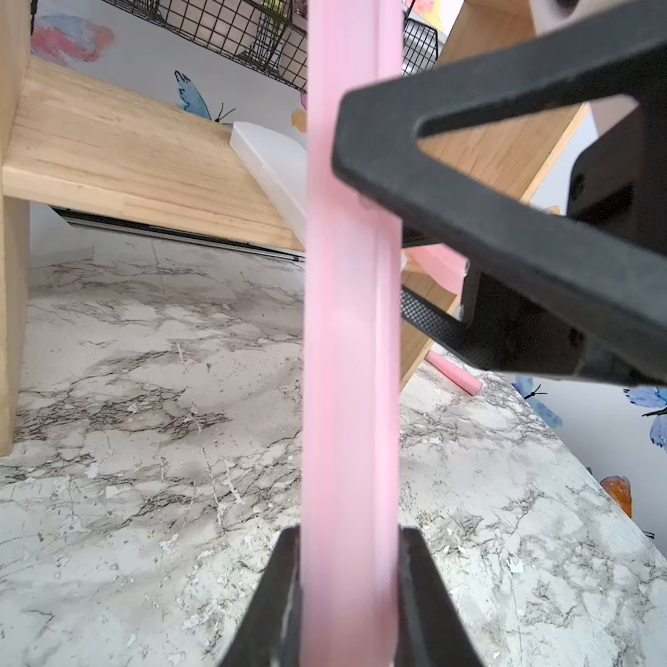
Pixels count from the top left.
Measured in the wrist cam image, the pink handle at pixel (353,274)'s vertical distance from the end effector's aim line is 2.4 inches up.
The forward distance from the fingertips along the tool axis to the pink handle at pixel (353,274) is 0.4 inches.
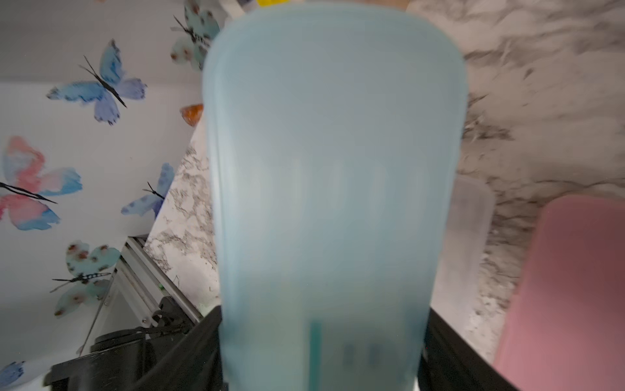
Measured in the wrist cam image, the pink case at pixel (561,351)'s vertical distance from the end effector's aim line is 4.2 inches down.
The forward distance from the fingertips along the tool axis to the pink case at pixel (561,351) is 1.9 inches.
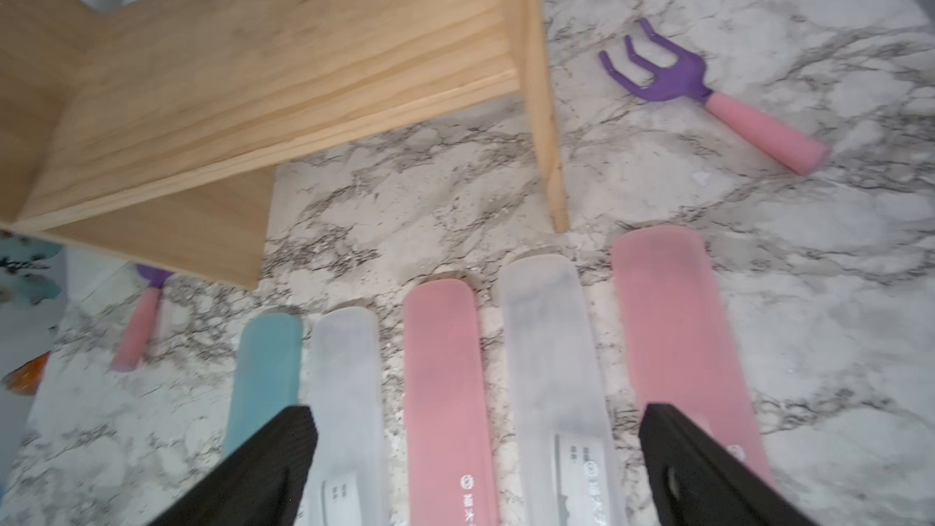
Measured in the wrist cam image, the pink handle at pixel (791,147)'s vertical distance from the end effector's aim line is 0.4 inches up.
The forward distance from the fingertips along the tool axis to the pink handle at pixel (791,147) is 9.3 inches.
